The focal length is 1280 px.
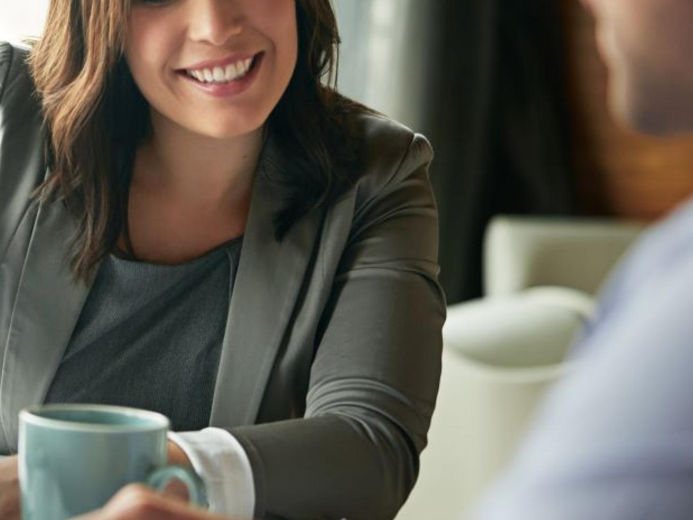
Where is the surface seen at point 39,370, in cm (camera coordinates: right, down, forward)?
(-34, 12, 142)

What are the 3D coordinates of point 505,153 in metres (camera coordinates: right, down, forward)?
(0.56, -0.38, 4.61)

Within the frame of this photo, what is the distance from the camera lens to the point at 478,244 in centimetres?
447

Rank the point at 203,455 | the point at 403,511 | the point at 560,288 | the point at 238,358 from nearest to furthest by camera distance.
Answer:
the point at 203,455 < the point at 238,358 < the point at 403,511 < the point at 560,288

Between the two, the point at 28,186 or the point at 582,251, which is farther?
the point at 582,251

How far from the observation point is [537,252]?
3.91m

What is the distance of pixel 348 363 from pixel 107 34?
0.50m

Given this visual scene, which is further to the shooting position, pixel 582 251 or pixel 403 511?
pixel 582 251

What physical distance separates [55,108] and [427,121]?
276cm

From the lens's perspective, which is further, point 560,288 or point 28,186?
point 560,288

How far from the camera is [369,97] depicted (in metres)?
4.16

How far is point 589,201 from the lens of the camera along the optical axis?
481cm

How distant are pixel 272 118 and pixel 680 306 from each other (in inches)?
47.8

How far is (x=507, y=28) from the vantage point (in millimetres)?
4563

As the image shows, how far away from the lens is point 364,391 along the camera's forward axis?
1.29 m

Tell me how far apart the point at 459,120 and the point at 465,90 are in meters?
0.10

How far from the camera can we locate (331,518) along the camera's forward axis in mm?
1144

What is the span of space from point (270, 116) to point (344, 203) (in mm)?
206

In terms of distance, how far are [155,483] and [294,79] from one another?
0.89 metres

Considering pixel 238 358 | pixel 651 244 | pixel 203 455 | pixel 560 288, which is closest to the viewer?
pixel 651 244

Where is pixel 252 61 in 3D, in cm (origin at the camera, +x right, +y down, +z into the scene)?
(-11, -24, 152)

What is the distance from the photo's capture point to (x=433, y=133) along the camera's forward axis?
13.9 ft

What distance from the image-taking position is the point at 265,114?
151 centimetres
